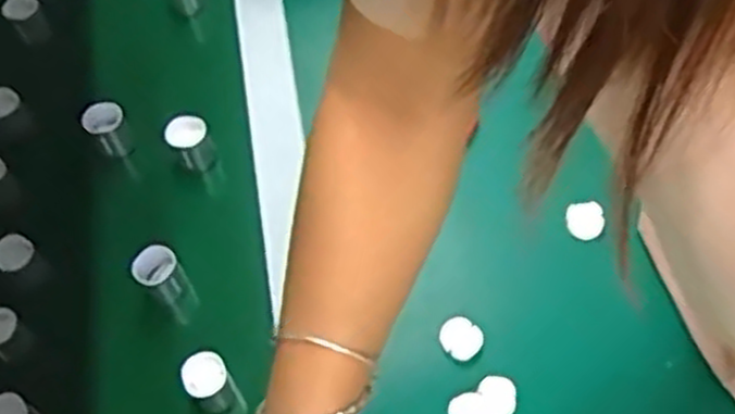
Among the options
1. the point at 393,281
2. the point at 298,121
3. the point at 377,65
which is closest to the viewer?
the point at 377,65

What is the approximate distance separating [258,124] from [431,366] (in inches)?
10.18

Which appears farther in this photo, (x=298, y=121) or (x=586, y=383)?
(x=298, y=121)

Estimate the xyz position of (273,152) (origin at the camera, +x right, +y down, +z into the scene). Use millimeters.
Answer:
(-75, -43, 703)

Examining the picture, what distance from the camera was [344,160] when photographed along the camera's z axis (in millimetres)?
397

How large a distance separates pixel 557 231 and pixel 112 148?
14.07 inches

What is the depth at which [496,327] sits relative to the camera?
591 millimetres

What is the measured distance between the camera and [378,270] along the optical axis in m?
0.420

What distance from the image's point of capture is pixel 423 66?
38.8cm

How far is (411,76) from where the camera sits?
0.388 meters

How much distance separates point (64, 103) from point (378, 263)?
1.361 feet

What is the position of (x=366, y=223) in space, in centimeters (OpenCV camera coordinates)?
(0.0, 0.8, 40.8)

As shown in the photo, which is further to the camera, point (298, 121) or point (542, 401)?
point (298, 121)

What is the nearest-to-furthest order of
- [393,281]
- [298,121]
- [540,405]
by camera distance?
[393,281], [540,405], [298,121]

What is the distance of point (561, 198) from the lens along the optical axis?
638 mm

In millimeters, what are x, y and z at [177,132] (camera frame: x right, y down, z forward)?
(-147, -58, 679)

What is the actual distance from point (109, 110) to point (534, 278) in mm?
356

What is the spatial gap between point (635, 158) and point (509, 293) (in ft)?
1.151

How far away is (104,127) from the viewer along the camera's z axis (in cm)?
70.0

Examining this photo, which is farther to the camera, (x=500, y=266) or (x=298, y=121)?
(x=298, y=121)

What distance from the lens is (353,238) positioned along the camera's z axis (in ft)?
1.338

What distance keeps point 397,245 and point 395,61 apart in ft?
0.293

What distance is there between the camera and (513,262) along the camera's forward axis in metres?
0.607
